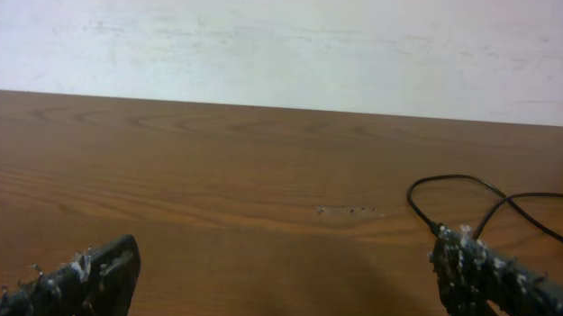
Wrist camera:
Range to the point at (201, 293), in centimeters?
25.8 cm
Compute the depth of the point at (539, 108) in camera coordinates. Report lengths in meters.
0.579 m
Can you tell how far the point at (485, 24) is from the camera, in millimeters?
509 mm
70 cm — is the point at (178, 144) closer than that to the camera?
yes
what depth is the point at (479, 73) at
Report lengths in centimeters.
55.0 cm
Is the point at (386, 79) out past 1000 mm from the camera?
no
